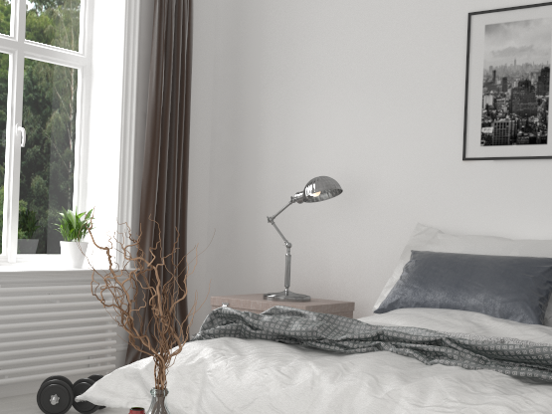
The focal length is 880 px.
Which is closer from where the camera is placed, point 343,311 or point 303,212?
point 343,311

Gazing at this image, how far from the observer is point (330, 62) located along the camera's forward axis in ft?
18.0

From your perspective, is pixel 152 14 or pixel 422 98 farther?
pixel 152 14

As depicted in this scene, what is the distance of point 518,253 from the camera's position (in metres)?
4.48

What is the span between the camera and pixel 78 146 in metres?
5.46

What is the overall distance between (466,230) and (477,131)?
1.77ft

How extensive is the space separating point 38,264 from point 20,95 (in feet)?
3.30

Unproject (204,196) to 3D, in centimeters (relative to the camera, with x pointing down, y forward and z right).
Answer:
(-7, 595, -49)

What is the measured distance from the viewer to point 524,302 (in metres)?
4.06

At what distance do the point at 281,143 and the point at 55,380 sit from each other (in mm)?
2224

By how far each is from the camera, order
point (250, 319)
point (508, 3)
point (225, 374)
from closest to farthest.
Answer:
point (225, 374)
point (250, 319)
point (508, 3)

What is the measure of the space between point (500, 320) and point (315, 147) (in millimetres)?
1895

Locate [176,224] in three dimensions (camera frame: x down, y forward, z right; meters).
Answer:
(0.11, 5.54, -0.63)

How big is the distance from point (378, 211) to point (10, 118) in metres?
2.21

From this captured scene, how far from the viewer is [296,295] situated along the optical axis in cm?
496

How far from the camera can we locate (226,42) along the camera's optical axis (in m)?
5.95

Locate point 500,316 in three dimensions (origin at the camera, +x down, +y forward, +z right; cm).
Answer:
(50, 410, 101)

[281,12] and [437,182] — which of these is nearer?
[437,182]

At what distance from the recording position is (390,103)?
5237 mm

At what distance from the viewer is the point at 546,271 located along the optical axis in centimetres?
420

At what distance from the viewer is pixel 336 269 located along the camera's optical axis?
212 inches

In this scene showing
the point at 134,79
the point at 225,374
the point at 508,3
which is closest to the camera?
the point at 225,374

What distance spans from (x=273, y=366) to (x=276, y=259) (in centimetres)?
274
